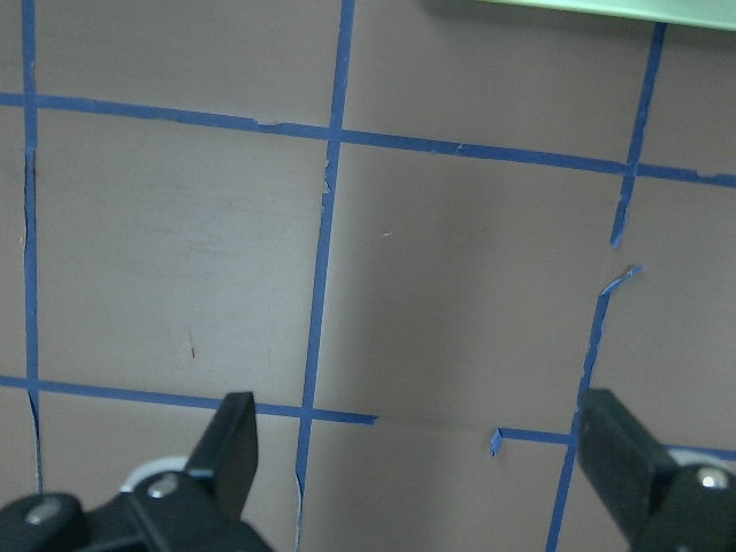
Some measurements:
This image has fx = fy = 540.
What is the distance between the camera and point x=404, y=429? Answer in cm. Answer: around 47.7 cm
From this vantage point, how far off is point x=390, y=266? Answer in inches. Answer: around 17.6 in
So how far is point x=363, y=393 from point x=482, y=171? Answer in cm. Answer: around 21.3 cm
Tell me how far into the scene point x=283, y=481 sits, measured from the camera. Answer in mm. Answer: around 485 mm
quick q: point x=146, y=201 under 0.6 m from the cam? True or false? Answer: true
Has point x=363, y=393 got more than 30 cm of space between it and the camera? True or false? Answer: true
